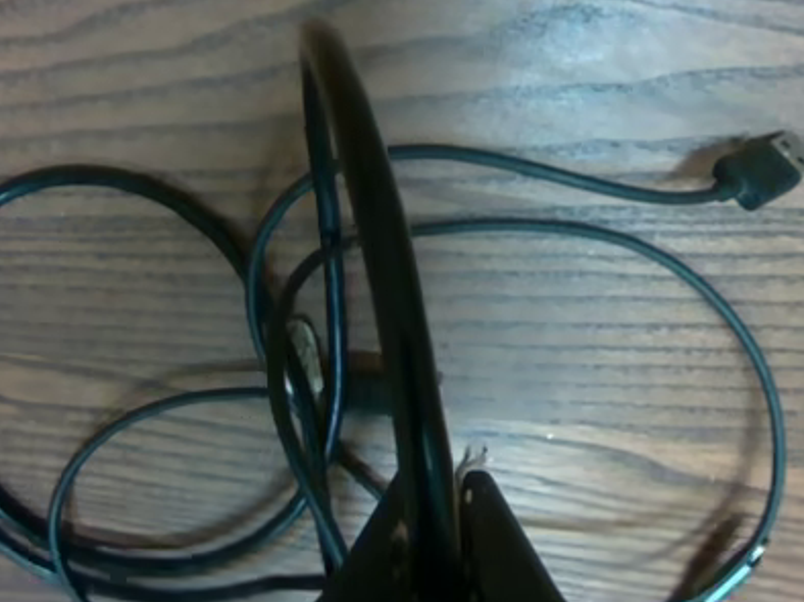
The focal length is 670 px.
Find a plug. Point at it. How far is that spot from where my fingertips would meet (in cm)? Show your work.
Where the fingertips would meet: at (448, 501), depth ~ 9.5 cm
Plug: at (760, 170), depth ~ 17.8 cm
Forward = object depth - fingertip depth = 17.8 - 9.5 = 8.3 cm
Right of the fingertips ~ 8.3 cm
Down from the fingertips ~ -6.0 cm
Straight-line distance = sqrt(forward**2 + right**2 + down**2) = sqrt(8.3**2 + 8.3**2 + (-6.0)**2) = 13.2 cm
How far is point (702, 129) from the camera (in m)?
0.181
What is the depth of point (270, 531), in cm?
20.5
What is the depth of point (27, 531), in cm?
20.3
